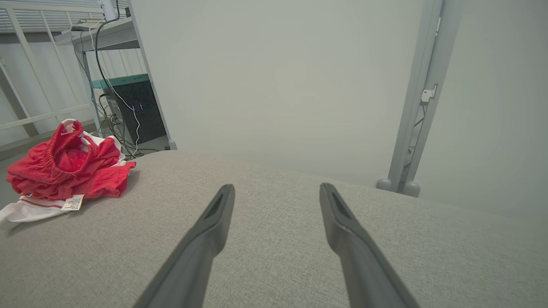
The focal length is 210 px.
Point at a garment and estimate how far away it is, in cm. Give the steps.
Pixel: (64, 167)
Edges: (49, 139), (72, 210)
Apparent span = √((72 - 49)² + (210 - 139)²) = 75 px
Real span ≈ 11.7 cm
Distance = focal length × real span / apparent span = 210 × 11.7 / 75 = 32.8 cm
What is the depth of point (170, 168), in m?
0.47
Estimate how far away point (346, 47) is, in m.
0.52
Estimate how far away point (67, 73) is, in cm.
196.4
